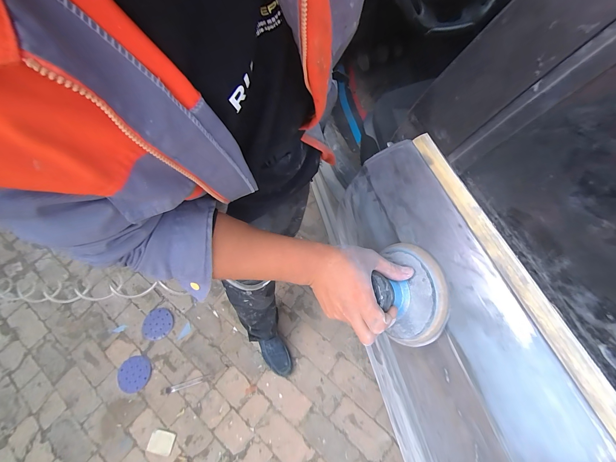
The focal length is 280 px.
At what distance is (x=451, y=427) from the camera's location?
376mm

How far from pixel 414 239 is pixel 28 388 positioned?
1624 millimetres

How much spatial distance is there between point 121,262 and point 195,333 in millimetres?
1070

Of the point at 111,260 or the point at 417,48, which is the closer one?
the point at 111,260

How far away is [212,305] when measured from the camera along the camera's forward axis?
4.283 ft

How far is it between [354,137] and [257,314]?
0.977 m

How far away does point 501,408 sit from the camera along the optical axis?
0.987 ft

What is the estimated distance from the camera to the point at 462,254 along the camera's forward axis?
13.80 inches

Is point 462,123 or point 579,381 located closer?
point 579,381

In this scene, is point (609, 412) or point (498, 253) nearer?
point (609, 412)

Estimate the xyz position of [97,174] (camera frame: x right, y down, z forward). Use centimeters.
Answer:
(-16.2, -4.3, 21.3)

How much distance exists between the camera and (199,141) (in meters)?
0.247

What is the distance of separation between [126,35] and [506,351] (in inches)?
17.25

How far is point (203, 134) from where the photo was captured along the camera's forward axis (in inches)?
9.74

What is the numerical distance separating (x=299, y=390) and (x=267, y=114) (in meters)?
1.125

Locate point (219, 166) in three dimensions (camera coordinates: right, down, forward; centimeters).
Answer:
(-9.4, -6.8, 29.2)

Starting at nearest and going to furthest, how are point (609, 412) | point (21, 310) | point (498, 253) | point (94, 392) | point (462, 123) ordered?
point (609, 412) < point (498, 253) < point (462, 123) < point (94, 392) < point (21, 310)

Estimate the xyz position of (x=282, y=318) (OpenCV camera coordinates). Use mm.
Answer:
(-114, 396, 1256)

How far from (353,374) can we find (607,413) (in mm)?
1002

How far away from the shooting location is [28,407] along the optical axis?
110.3 centimetres

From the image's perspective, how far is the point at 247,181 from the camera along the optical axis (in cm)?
36.3

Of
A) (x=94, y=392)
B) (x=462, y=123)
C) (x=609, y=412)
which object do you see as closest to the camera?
(x=609, y=412)

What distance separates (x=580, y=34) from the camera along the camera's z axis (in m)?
0.241
